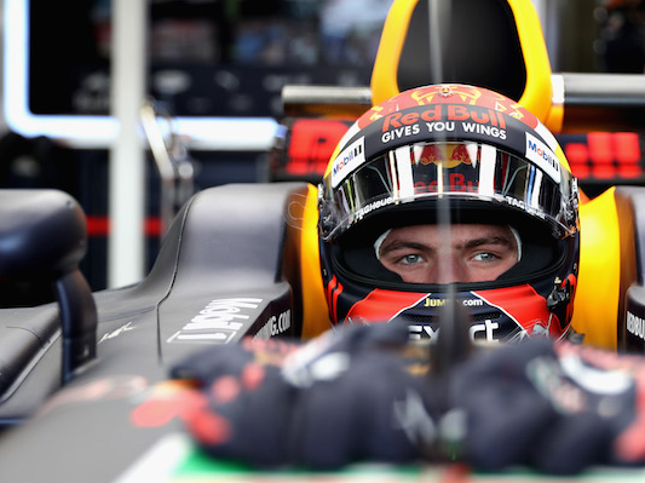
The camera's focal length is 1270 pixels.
**In the real world, how long is the sponsor decal seen at (443,121)?
(A) 0.12 metres (B) 0.07 metres**
A

**What would you say the width of the racing helmet seen at (456,188) is?
(A) 0.26 metres (B) 0.43 metres**
A

**What would the red bull logo seen at (443,116) measure tip to tip?
(A) 0.04 metres (B) 0.12 metres (C) 0.21 metres (D) 0.07 metres**
B

**What's the spatial distance between the sponsor decal seen at (443,121) and the racing helmet seen at (456,188)?
(A) 0.05 metres (B) 0.03 metres (C) 0.07 metres (D) 0.10 metres**
C

